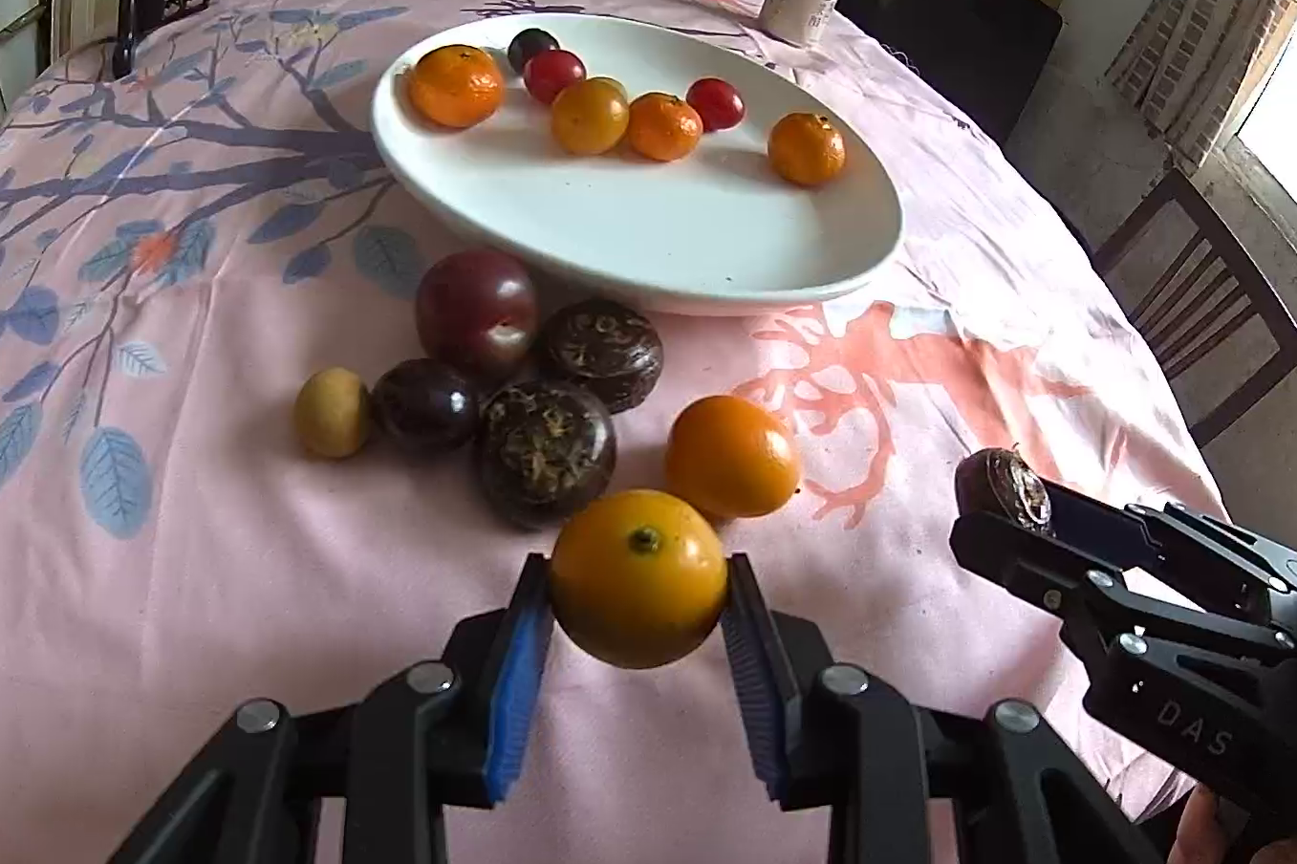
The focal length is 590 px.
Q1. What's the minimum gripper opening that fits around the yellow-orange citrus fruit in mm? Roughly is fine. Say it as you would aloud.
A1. Thirty-three millimetres.

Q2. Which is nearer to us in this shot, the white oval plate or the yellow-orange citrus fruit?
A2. The yellow-orange citrus fruit.

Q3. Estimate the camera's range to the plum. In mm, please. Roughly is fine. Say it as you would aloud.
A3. One hundred sixty-one millimetres.

